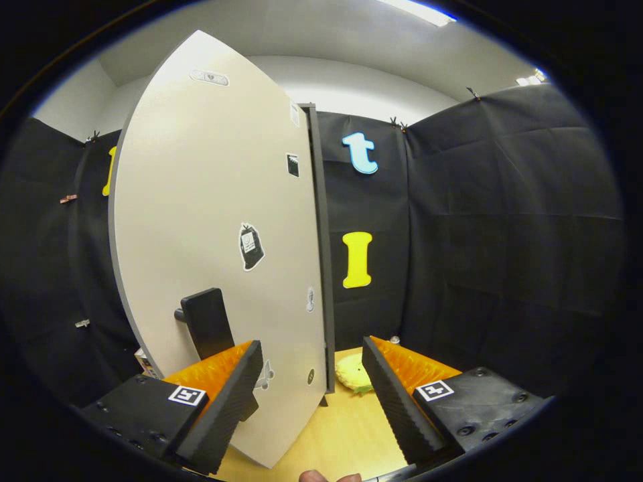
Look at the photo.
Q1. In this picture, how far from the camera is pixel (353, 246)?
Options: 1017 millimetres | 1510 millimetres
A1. 1017 millimetres

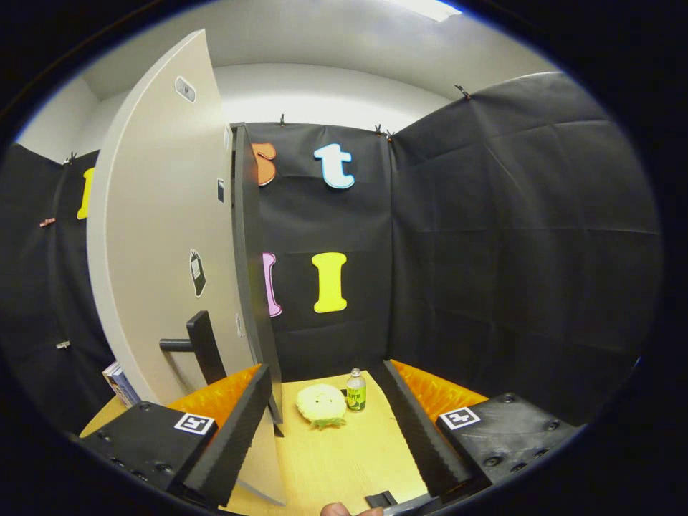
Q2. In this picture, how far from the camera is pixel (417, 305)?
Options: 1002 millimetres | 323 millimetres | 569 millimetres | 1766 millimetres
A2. 1002 millimetres

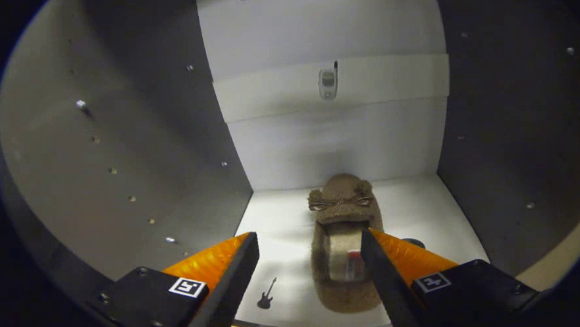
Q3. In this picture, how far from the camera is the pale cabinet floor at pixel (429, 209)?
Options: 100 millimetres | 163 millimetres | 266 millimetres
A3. 266 millimetres

